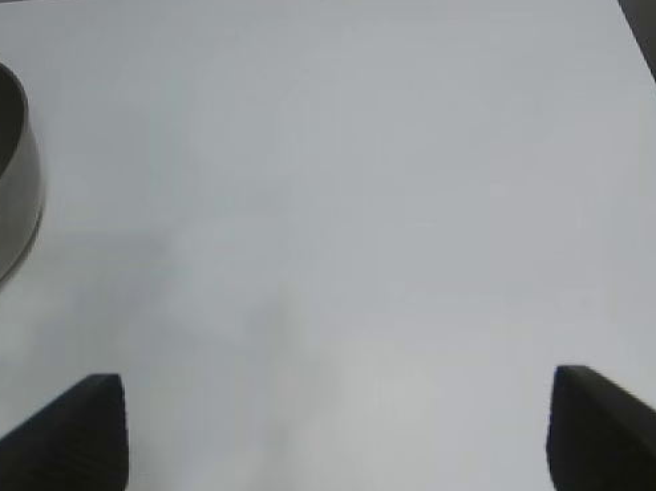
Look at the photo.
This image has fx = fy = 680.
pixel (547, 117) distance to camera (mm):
489
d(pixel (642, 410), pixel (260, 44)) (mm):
517
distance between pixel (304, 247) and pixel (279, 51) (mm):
213
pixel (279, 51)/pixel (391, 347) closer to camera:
pixel (391, 347)
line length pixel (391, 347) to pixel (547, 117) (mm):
222
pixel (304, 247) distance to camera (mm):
426
